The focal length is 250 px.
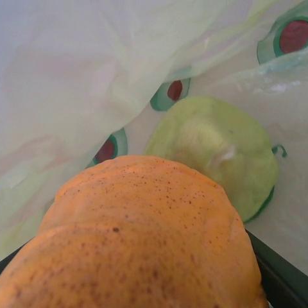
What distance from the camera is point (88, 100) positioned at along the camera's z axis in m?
0.246

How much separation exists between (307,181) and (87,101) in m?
0.196

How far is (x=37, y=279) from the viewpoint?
2.04 inches

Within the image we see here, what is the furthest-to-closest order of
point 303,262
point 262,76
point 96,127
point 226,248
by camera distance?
point 96,127, point 262,76, point 303,262, point 226,248

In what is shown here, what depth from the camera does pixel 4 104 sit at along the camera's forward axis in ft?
0.966

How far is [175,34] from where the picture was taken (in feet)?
0.772

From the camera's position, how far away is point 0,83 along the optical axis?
1.005ft

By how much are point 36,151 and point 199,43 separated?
0.607 ft

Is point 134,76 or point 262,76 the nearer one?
point 262,76

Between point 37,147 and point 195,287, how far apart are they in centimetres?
23.1

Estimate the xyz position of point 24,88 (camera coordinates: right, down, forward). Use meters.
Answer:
(-0.154, -0.077, 0.292)

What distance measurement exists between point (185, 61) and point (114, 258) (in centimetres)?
19.6

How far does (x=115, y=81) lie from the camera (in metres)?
0.242

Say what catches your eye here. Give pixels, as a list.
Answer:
- pale green fruit (216, 160)

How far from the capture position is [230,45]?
20.7cm

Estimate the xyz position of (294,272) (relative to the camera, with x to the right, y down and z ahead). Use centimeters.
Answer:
(4.0, 3.3, 7.3)

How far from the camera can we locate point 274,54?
18.6cm

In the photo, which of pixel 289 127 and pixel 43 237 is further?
pixel 289 127
